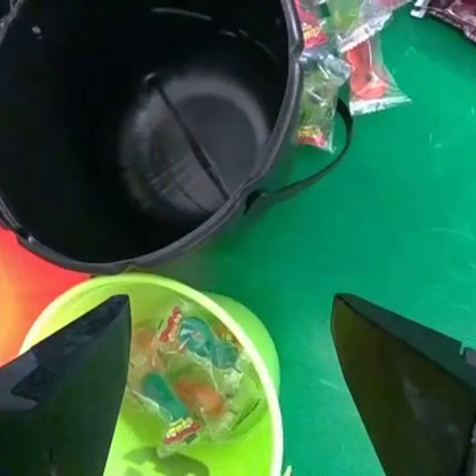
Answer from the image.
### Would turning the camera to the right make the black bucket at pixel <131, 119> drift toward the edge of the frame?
Yes.

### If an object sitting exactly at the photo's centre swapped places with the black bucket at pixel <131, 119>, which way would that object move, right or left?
Left.

